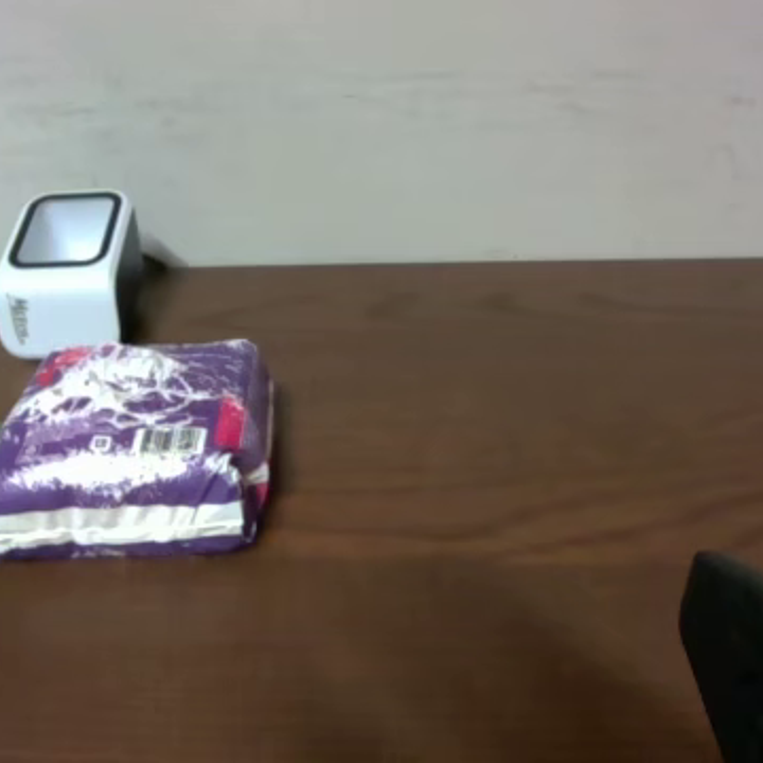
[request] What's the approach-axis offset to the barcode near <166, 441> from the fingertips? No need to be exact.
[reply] Roughly 20cm.
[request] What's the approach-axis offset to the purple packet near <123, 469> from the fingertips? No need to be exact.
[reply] Roughly 19cm.
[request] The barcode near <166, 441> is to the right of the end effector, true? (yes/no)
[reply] No.
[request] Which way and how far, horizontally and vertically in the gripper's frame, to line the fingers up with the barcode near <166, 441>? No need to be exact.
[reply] The gripper should go 7cm to the left and 8cm down.
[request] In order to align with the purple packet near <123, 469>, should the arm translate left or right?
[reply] It's left for the purple packet near <123, 469>.
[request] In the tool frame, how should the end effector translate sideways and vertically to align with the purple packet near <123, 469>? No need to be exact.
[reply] It's 9cm to the left and 9cm down.
